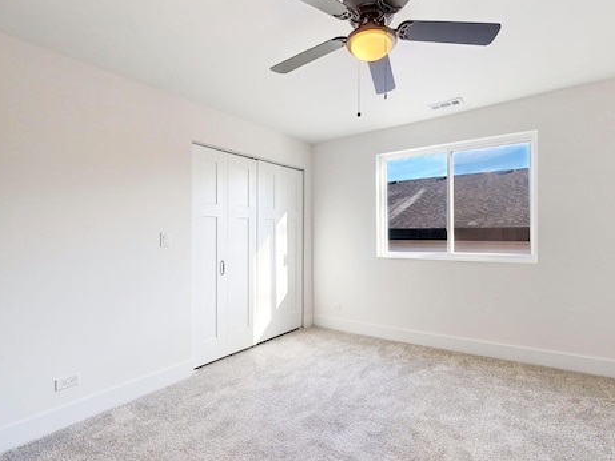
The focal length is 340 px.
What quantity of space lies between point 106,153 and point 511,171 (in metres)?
3.46

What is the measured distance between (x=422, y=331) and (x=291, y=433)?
79.0 inches

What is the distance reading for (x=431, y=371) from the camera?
2915mm

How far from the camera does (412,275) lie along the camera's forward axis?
146 inches

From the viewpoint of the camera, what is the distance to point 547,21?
184 centimetres

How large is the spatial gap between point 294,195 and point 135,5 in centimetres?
264

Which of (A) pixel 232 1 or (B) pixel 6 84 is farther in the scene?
(B) pixel 6 84

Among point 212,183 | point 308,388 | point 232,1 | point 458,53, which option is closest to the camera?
point 232,1

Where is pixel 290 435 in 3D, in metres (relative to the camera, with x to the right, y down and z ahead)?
(-0.09, 1.25, 2.11)

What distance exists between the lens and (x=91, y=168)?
2617 mm

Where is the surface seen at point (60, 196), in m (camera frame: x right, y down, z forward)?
(-1.60, -0.22, 2.48)

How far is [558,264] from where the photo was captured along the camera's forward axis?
9.10ft

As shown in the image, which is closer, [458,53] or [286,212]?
[458,53]

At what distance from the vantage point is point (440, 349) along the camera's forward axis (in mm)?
3427

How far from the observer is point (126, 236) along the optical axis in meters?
2.79

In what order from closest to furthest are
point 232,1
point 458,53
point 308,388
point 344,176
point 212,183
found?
point 232,1 → point 458,53 → point 308,388 → point 212,183 → point 344,176

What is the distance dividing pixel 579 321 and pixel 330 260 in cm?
270

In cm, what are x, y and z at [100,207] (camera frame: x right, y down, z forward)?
(-145, -17, 266)

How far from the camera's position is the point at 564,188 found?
2739 mm

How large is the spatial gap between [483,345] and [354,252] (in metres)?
1.75

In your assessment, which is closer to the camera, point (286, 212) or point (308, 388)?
point (308, 388)

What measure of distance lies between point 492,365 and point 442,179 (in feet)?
6.37

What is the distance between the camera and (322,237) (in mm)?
4481
